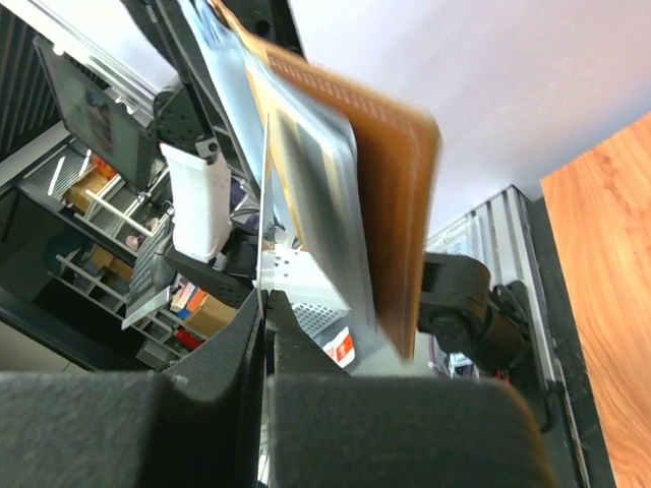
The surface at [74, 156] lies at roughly 14.5 feet from the camera.
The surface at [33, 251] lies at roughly 13.5 feet from the camera.
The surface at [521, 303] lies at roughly 1.8 feet from the camera.
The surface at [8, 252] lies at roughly 12.9 feet from the camera.
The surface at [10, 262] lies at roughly 12.8 feet from the camera.
